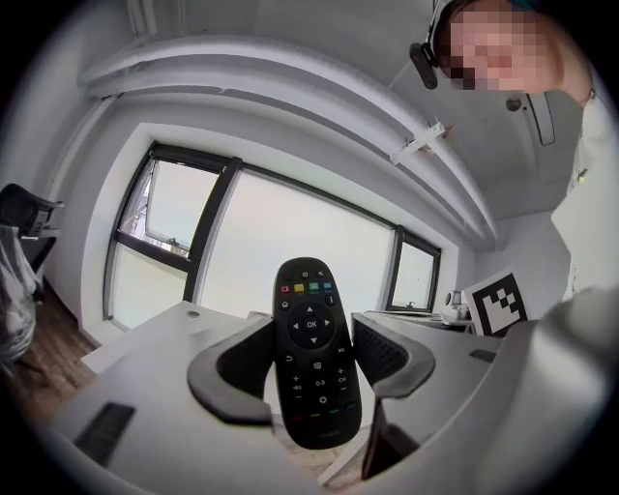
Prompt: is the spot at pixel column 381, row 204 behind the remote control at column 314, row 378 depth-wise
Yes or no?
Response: Yes.

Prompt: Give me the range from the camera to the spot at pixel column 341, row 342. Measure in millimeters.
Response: About 100 millimeters.

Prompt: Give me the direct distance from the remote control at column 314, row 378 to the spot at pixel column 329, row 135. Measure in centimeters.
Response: About 120.1 centimeters.

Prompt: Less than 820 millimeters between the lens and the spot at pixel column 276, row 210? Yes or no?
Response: No.

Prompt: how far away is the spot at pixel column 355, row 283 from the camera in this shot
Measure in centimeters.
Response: About 128.9 centimeters.

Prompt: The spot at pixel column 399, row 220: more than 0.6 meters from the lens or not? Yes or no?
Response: Yes.

